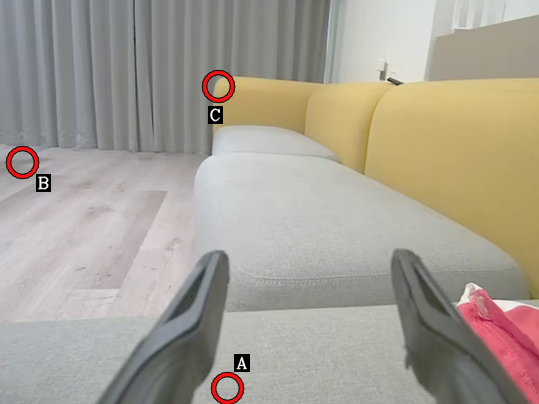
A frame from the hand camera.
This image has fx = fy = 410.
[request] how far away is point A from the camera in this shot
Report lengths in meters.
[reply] 0.30 metres
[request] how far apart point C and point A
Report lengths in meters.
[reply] 2.82 metres
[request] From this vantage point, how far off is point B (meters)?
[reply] 2.91 metres
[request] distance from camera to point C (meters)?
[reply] 2.94 metres
